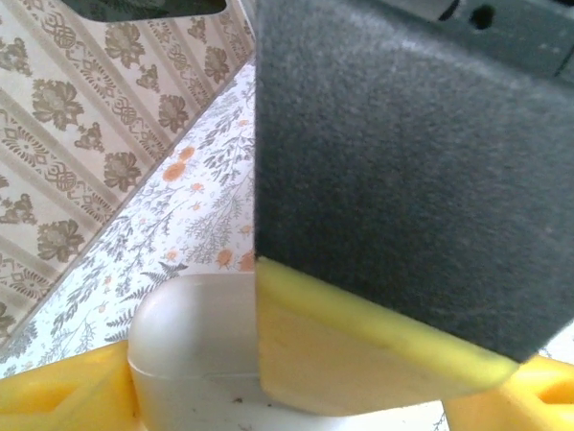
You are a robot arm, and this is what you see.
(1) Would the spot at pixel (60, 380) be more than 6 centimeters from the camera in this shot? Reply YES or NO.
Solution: YES
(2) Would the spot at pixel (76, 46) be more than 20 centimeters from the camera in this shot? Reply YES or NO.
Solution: YES
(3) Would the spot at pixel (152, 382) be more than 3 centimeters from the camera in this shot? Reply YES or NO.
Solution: YES
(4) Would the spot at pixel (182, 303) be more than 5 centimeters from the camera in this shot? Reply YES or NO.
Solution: YES
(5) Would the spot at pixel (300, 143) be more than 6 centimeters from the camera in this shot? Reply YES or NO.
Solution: NO
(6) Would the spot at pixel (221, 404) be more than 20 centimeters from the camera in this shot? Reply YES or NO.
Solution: NO
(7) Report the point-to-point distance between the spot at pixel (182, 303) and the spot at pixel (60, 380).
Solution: My estimate is 2.9 centimeters.
